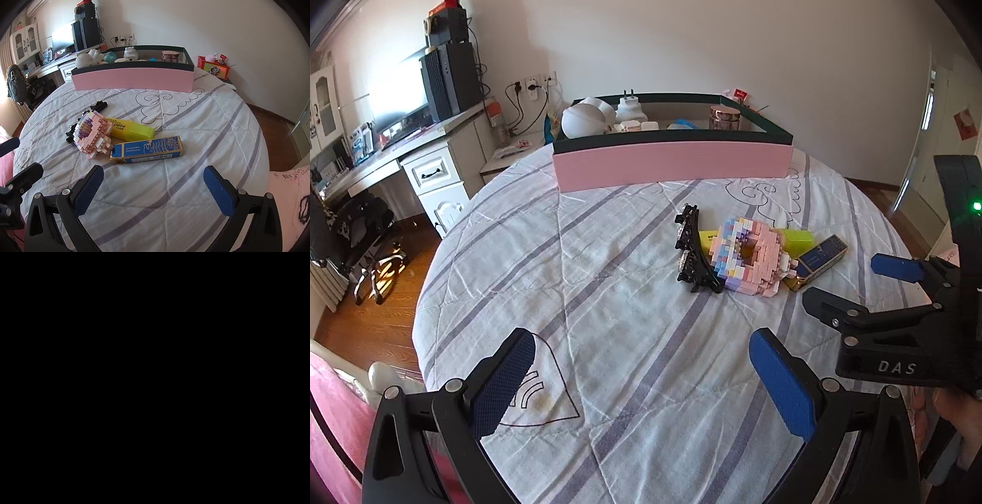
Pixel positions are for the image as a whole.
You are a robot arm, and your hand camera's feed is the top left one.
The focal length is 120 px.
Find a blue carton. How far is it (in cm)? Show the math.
Position in the image: (148, 150)
Endpoints: (110, 155), (182, 145)
Size in pixels = sqrt((182 - 110)^2 + (155 - 145)^2) = 73 px
Actual size: about 8.0 cm
Depth = focal length * actual size / size in pixels = 120 * 8.0 / 73 = 13.2 cm
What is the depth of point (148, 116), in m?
0.179
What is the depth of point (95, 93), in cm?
23.1
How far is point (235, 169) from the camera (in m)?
0.115
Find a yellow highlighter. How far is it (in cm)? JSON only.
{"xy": [130, 128], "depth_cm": 14.5}
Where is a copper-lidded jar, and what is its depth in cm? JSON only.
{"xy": [170, 56], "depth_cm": 25.3}
